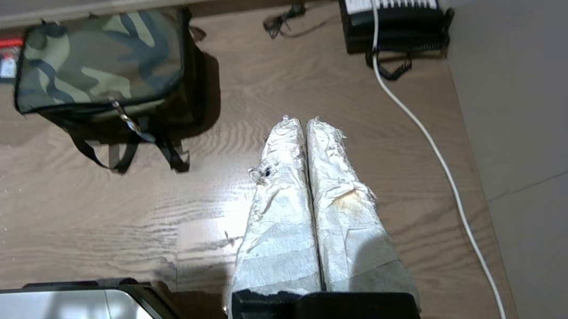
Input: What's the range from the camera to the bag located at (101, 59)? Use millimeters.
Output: 609 mm
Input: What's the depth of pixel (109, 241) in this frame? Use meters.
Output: 0.681 m
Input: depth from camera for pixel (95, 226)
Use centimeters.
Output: 69.1 cm
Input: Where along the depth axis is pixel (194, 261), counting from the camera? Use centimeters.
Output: 65.9 cm
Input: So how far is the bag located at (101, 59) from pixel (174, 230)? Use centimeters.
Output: 35.1 cm
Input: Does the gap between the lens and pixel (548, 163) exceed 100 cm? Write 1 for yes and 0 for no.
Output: 0
